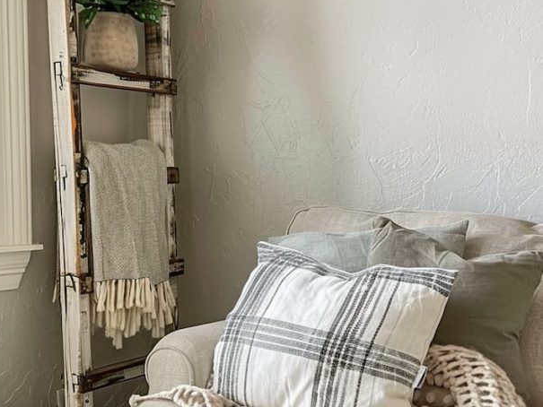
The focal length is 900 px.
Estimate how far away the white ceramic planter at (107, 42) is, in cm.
257.2
